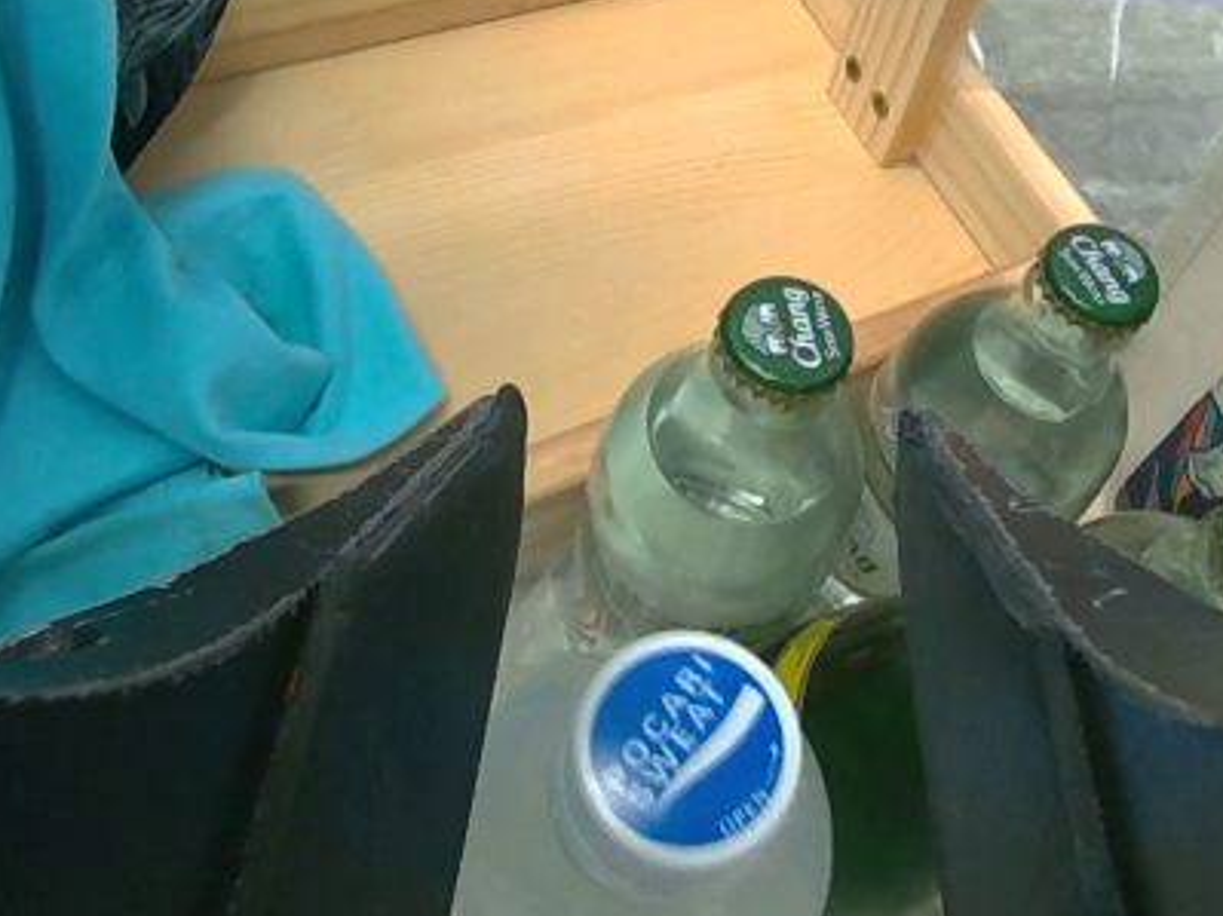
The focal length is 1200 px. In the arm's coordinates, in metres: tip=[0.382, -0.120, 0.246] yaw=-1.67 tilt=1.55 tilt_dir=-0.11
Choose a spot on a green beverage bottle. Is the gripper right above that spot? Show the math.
Green beverage bottle: at (731, 461)
Going straight down, the gripper lands at: (555, 851)
Offset right in the image ~ 0.020 m
Offset up in the image ~ 0.049 m
Image right, in the arm's axes = (cos(yaw), sin(yaw)) = (cos(-1.67), sin(-1.67)) = (-0.099, -0.995)
Image up, in the arm's axes = (-sin(yaw), cos(yaw)) = (0.995, -0.099)
Move = offset right * image right + offset up * image up = 0.020 * (-0.099, -0.995) + 0.049 * (0.995, -0.099) = (0.047, -0.025) m
New position = tip + move = (0.382, -0.120) + (0.047, -0.025) = (0.429, -0.145) m
Length of the move = sqrt(0.047**2 + (-0.025)**2) = 0.053 m
Lined up (within 0.02 m)? 0.053 >= 0.02, so no
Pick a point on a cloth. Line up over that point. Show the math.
Cloth: at (47, 372)
Going straight down, the gripper lands at: (555, 851)
Offset right in the image ~ -0.158 m
Offset up in the image ~ 0.107 m
Image right, in the arm's axes = (cos(yaw), sin(yaw)) = (cos(-1.67), sin(-1.67)) = (-0.099, -0.995)
Image up, in the arm's axes = (-sin(yaw), cos(yaw)) = (0.995, -0.099)
Move = offset right * image right + offset up * image up = -0.158 * (-0.099, -0.995) + 0.107 * (0.995, -0.099) = (0.122, 0.147) m
New position = tip + move = (0.382, -0.120) + (0.122, 0.147) = (0.504, 0.027) m
Length of the move = sqrt(0.122**2 + 0.147**2) = 0.191 m
Lined up already (within 0.02 m)? 0.191 >= 0.02, so no
